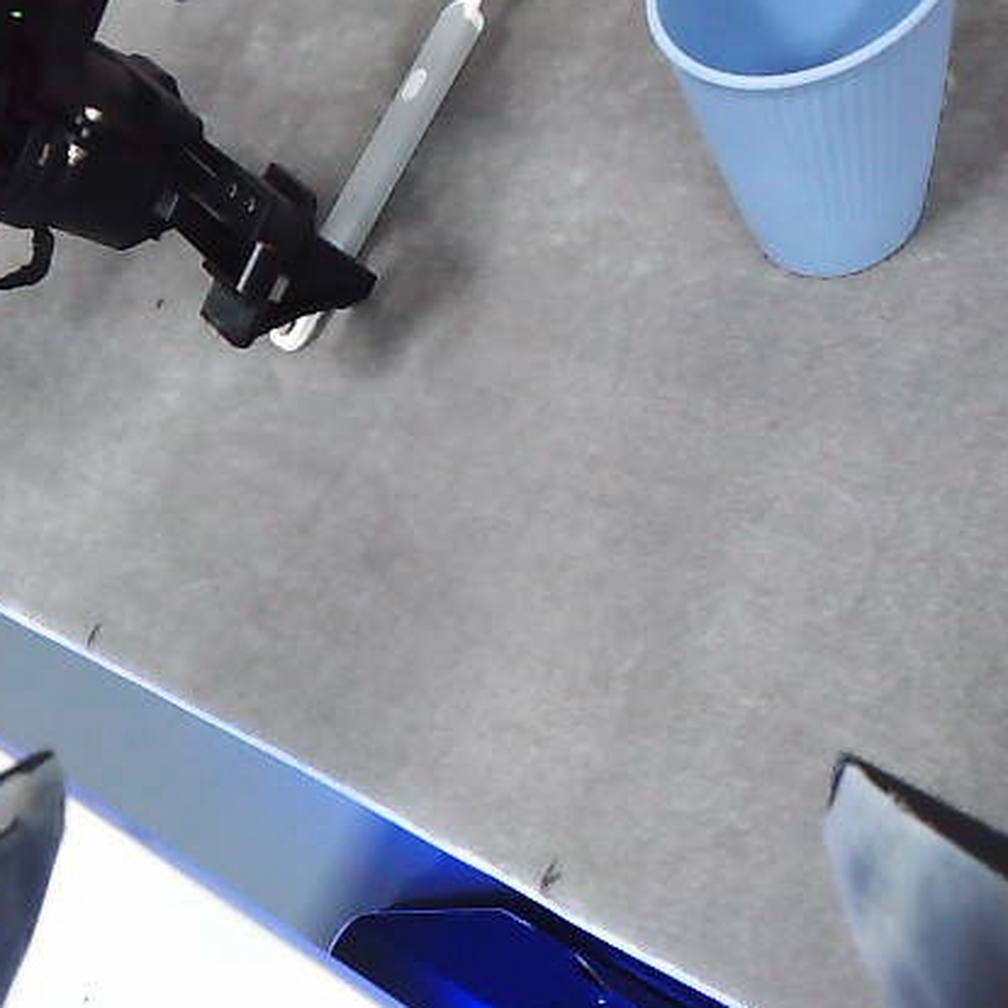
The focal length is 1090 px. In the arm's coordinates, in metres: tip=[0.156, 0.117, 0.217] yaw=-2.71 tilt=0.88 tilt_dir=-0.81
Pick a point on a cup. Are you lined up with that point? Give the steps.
Cup: at (812, 122)
Going straight down, the gripper lands at: (715, 965)
Offset right in the image ≈ 0.060 m
Offset up in the image ≈ 0.200 m
Image right, in the arm's axes = (cos(yaw), sin(yaw)) = (cos(-2.71), sin(-2.71)) = (-0.908, -0.418)
Image up, in the arm's axes = (-sin(yaw), cos(yaw)) = (0.418, -0.908)
Move = offset right × image right + offset up × image up = 0.060 × (-0.908, -0.418) + 0.200 × (0.418, -0.908) = (0.029, -0.207) m
Target = tip + move = (0.156, 0.117) + (0.029, -0.207) = (0.185, -0.090) m
Distance to move = √(0.029² + (-0.207)²) = 0.209 m
Lined up (within 0.02 m)? 0.209 ≥ 0.02, so no
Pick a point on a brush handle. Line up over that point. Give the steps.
Brush handle: at (388, 135)
Going straight down, the gripper lands at: (715, 965)
Offset right in the image ≈ -0.097 m
Offset up in the image ≈ 0.324 m
Image right, in the arm's axes = (cos(yaw), sin(yaw)) = (cos(-2.71), sin(-2.71)) = (-0.908, -0.418)
Image up, in the arm's axes = (-sin(yaw), cos(yaw)) = (0.418, -0.908)
Move = offset right × image right + offset up × image up = -0.097 × (-0.908, -0.418) + 0.324 × (0.418, -0.908) = (0.224, -0.254) m
Target = tip + move = (0.156, 0.117) + (0.224, -0.254) = (0.380, -0.137) m
Distance to move = √(0.224² + (-0.254)²) = 0.339 m
Lined up before moving (within 0.02 m)? 0.339 ≥ 0.02, so no
